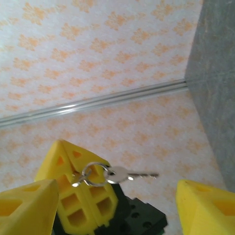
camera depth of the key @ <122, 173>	0.139 m.
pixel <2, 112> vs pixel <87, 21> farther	Pixel <2, 112>.
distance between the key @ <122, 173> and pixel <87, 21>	0.460 m.
